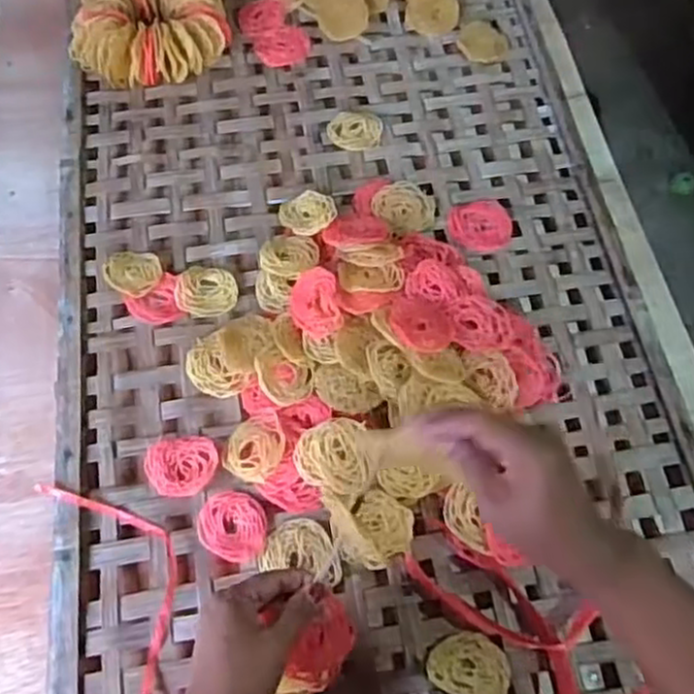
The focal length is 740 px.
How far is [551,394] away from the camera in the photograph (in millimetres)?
775

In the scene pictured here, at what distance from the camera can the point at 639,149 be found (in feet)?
6.06

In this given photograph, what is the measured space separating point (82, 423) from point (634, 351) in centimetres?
57.4

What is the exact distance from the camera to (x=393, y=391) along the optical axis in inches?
28.80

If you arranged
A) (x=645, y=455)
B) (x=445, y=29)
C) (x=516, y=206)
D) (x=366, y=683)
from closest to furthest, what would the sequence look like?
1. (x=366, y=683)
2. (x=645, y=455)
3. (x=516, y=206)
4. (x=445, y=29)

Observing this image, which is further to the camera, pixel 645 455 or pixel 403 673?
pixel 645 455

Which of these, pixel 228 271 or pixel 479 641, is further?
pixel 228 271

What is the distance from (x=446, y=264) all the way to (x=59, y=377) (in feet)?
1.39

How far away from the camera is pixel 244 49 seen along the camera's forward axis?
0.92 metres

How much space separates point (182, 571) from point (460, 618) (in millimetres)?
248

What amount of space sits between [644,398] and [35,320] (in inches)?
25.20

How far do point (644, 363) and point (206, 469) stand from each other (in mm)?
462

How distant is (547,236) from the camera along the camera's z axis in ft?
2.82

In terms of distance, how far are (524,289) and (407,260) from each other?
0.449 ft

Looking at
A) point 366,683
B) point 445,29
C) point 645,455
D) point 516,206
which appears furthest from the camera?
point 445,29

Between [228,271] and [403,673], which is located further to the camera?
[228,271]

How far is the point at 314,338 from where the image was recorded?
75.4 centimetres

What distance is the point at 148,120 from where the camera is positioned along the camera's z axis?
0.86 metres

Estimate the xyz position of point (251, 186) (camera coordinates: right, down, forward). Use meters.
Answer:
(-0.115, -0.189, 0.843)

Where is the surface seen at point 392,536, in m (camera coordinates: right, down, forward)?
(0.037, 0.167, 0.679)

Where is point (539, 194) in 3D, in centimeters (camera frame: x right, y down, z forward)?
(22.2, -18.3, 88.9)

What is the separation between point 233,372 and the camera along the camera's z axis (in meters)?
0.74

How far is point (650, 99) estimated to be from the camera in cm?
185.4
